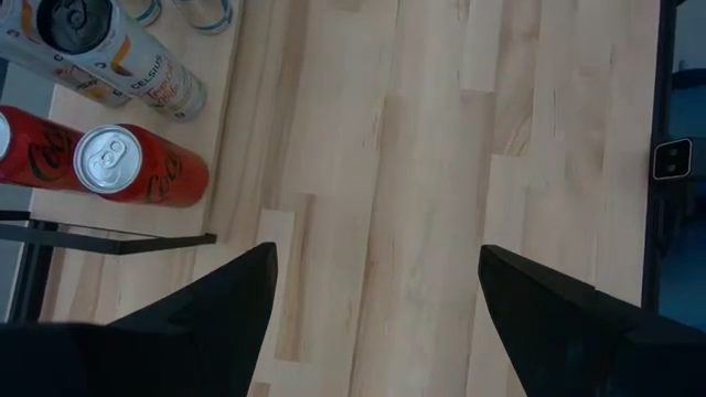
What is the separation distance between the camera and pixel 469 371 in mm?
422

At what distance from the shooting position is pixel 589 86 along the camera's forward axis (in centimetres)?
45.0

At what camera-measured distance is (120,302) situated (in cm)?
42.9

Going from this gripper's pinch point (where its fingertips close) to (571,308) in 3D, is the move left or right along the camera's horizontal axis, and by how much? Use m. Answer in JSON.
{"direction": "right", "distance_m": 0.033}

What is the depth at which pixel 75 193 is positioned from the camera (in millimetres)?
367

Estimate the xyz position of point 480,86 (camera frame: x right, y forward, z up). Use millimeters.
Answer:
(158, 450, 146)

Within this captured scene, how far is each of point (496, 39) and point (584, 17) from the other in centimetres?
11.9

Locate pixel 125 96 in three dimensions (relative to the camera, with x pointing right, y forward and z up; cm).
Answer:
(-25.6, 39.3, 11.7)

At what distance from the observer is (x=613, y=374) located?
0.06 m

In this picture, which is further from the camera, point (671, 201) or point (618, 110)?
point (618, 110)

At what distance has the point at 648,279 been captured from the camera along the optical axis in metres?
0.43

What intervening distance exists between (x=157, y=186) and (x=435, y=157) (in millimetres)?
305

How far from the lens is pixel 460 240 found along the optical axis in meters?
0.43

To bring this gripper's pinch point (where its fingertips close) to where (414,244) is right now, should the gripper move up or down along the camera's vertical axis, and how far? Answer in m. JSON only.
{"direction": "down", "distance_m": 0.033}

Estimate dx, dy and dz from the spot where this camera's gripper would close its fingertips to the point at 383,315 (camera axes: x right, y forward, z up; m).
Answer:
(0.023, 0.318, -0.118)

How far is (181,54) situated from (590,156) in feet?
1.67

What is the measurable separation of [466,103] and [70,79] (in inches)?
16.71

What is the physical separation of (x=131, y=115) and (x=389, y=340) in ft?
1.30

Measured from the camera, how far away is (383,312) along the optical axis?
42.8 centimetres

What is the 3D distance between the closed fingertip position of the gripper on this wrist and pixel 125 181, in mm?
249

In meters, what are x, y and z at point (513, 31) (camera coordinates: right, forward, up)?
(0.204, 0.456, 0.219)

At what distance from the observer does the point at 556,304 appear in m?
0.07

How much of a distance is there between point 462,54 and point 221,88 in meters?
0.30

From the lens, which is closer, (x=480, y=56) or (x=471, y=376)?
(x=471, y=376)
